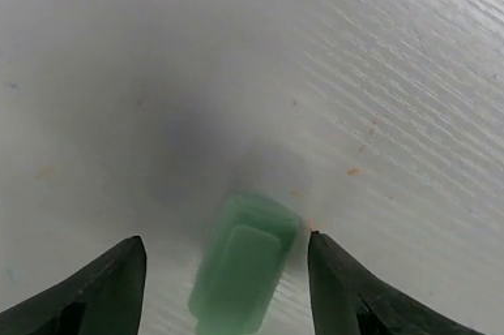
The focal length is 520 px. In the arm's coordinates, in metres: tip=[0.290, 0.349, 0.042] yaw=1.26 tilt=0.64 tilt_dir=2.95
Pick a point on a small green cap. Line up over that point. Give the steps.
Small green cap: pixel (242, 269)
Where the gripper would land: (229, 237)
Gap right in the image: about 0.003 m
Gap up in the image: about -0.010 m
Image right, in the arm's axes = (cos(yaw), sin(yaw)) = (cos(1.26), sin(1.26)) = (0.306, 0.952)
Image up, in the arm's axes = (-sin(yaw), cos(yaw)) = (-0.952, 0.306)
Move = gap right * image right + gap up * image up = 0.003 * (0.306, 0.952) + (-0.010) * (-0.952, 0.306) = (0.010, 0.000) m
Target = tip + move = (0.290, 0.349) + (0.010, 0.000) = (0.300, 0.349) m
Length of the move = sqrt(0.010^2 + 0.000^2) = 0.010 m
Lined up already (within 0.02 m)? 0.010 < 0.02, so yes
